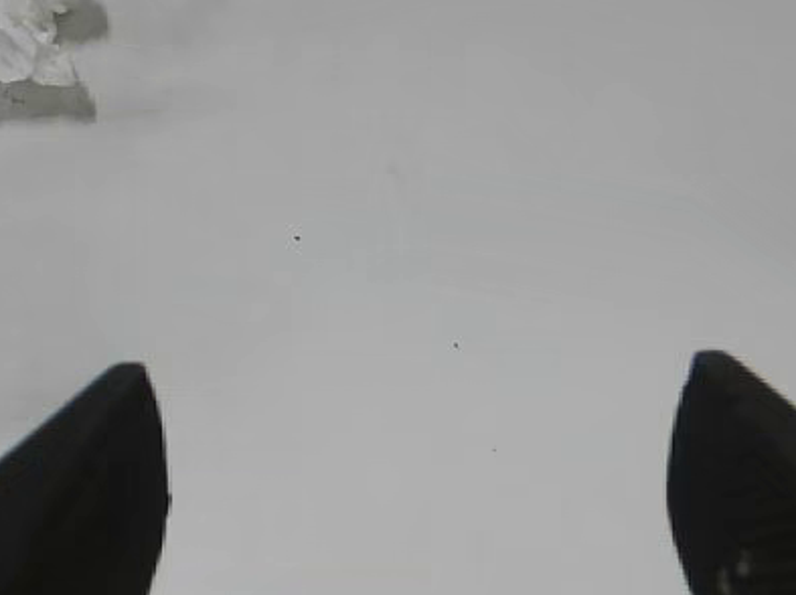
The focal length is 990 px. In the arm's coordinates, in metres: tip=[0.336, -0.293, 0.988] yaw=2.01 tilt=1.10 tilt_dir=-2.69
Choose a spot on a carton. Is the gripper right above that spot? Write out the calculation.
Carton: at (29, 23)
Where the gripper would land: below the picture
Gap right in the picture ≈ -0.184 m
Gap up in the picture ≈ 0.315 m
Picture right, in the arm's axes = (cos(yaw), sin(yaw)) = (cos(2.01), sin(2.01)) = (-0.425, 0.905)
Picture up, in the arm's axes = (-sin(yaw), cos(yaw)) = (-0.905, -0.425)
Move = gap right · picture right + gap up · picture up = -0.184 · (-0.425, 0.905) + 0.315 · (-0.905, -0.425) = (-0.207, -0.300) m
Goal = tip + move = (0.336, -0.293) + (-0.207, -0.300) = (0.129, -0.593) m
Distance to move = √((-0.207)² + (-0.300)²) = 0.364 m
Lined up (within 0.02 m)? 0.364 ≥ 0.02, so no
